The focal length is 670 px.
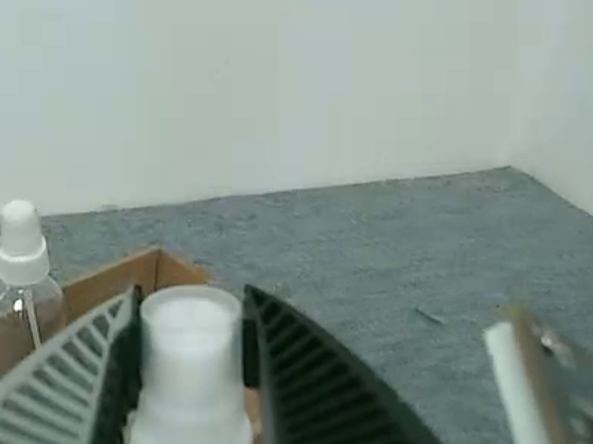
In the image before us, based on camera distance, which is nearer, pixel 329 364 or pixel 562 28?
pixel 329 364

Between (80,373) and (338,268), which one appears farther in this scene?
(338,268)

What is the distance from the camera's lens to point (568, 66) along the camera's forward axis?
90.5 centimetres

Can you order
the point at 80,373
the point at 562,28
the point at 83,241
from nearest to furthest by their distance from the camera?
the point at 80,373
the point at 83,241
the point at 562,28

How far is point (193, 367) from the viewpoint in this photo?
0.412ft

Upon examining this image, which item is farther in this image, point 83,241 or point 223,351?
point 83,241

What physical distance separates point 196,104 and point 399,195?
28.8 cm

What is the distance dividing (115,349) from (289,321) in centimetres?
3.2

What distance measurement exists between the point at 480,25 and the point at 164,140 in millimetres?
409

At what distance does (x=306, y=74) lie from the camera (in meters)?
0.735

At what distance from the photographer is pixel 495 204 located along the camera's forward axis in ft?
2.847

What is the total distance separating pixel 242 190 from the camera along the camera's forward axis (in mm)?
775

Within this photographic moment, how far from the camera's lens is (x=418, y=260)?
0.732m

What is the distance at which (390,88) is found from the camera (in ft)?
2.641

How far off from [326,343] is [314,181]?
2.344 feet

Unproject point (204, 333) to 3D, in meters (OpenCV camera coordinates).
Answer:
(-0.017, 0.021, 0.127)

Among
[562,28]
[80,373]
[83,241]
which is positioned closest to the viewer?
[80,373]

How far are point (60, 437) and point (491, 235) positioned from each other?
0.764 metres

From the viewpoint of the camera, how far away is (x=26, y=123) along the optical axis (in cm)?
60.5

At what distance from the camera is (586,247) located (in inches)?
32.47

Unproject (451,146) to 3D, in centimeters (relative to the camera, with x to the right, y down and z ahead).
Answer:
(20.4, -10.1, 91.2)

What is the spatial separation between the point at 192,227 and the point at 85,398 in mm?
611

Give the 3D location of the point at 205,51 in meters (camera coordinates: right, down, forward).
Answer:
(-0.090, -0.171, 0.657)
